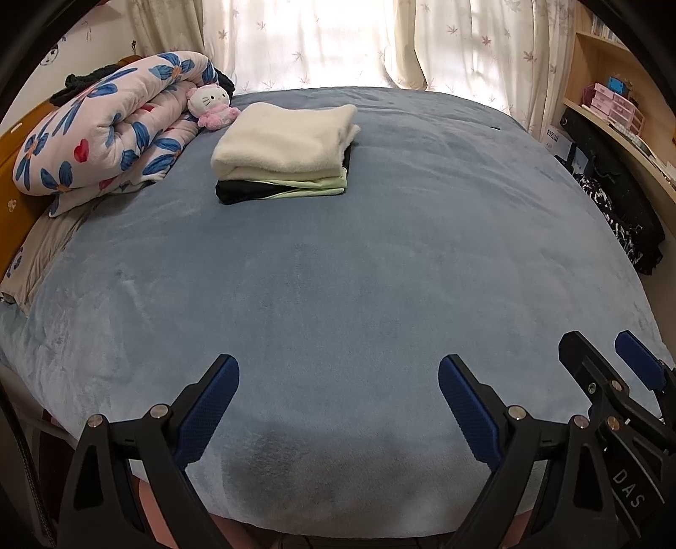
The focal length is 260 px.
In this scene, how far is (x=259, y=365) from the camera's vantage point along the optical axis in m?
0.273

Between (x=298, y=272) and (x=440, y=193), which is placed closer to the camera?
(x=298, y=272)

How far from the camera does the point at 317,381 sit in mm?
262

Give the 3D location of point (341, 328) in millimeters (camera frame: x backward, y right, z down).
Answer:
(-301, 6, 49)

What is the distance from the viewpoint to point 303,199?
456 mm

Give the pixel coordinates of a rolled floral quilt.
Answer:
(110,126)

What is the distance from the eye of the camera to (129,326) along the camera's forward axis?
297 millimetres

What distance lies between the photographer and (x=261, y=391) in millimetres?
253

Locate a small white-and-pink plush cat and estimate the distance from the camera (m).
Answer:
(211, 105), 0.660 m

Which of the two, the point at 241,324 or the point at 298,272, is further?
the point at 298,272

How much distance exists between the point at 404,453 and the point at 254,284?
0.911 feet

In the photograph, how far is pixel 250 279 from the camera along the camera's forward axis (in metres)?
0.350

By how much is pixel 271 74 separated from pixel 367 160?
0.954m

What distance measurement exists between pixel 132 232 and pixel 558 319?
2.721ft

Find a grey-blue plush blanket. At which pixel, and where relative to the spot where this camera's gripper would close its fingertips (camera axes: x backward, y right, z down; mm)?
(359, 274), offset (-219, 31, -51)

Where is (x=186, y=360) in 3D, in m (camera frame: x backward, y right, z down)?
(-0.272, -0.184, 0.091)

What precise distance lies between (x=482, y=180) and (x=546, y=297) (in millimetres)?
323

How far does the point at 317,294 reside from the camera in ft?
1.088

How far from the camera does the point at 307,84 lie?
1.021 meters

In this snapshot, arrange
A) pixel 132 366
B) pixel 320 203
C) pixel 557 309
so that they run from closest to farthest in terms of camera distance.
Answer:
pixel 132 366 → pixel 557 309 → pixel 320 203
